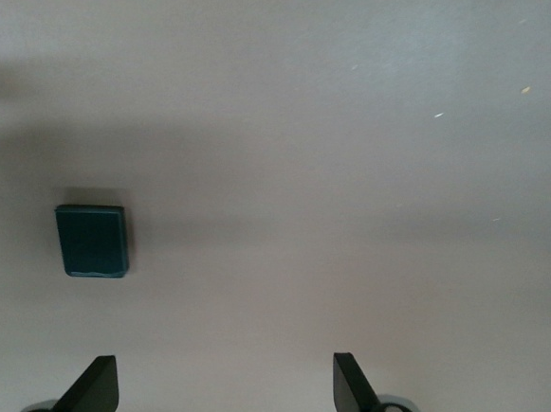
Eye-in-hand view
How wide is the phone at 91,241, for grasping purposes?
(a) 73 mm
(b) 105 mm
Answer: (a) 73 mm
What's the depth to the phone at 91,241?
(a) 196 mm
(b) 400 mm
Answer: (b) 400 mm
